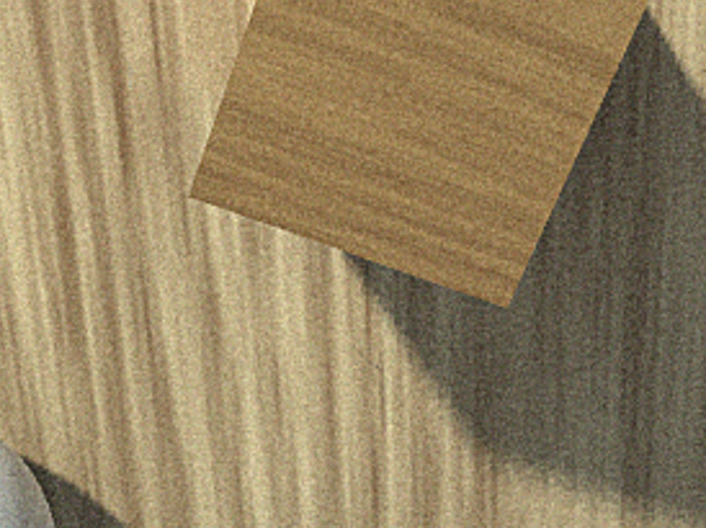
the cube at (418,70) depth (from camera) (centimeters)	16.9
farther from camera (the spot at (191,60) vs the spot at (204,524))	spot at (204,524)
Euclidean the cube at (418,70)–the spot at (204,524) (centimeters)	12.3
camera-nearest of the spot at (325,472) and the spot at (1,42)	spot at (1,42)
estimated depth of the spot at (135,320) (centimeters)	24.0
